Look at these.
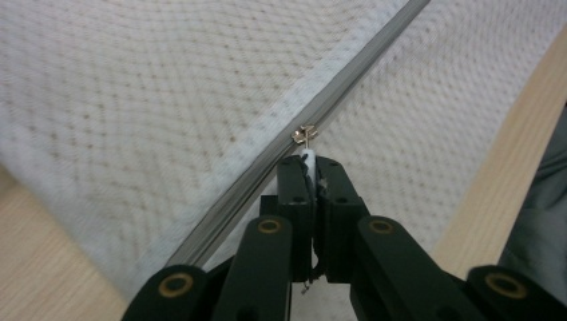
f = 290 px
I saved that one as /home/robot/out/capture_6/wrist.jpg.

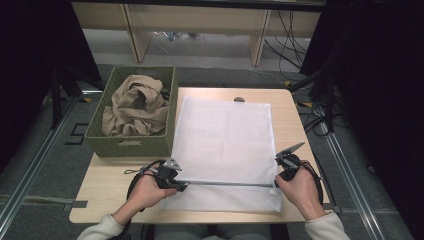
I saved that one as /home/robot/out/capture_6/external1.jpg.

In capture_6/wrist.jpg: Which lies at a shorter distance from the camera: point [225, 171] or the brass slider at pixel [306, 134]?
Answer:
point [225, 171]
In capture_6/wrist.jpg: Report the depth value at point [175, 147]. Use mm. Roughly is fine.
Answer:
126
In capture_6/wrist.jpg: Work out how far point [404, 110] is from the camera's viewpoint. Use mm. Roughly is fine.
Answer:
151
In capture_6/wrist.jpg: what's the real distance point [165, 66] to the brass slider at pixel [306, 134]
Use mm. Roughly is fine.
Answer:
76
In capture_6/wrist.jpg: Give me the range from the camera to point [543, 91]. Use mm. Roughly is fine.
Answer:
167
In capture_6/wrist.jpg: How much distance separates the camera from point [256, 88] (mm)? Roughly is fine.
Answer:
140
